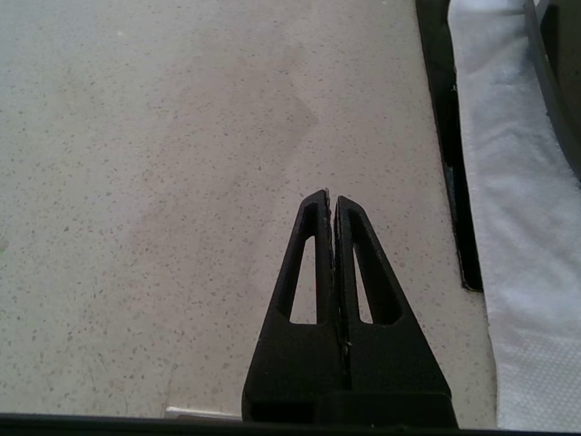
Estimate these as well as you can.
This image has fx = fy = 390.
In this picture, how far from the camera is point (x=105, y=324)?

Point (x=105, y=324) is at a depth of 270 millimeters.

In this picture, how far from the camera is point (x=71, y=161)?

Point (x=71, y=161) is at a depth of 338 millimeters.

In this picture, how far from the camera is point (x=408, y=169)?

Point (x=408, y=169) is at a depth of 355 millimeters.

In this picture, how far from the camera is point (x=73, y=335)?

Point (x=73, y=335) is at a depth of 266 millimeters.

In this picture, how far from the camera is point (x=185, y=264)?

Point (x=185, y=264) is at a depth of 295 millimeters.

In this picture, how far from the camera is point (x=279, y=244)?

Point (x=279, y=244) is at a depth of 307 millimeters.

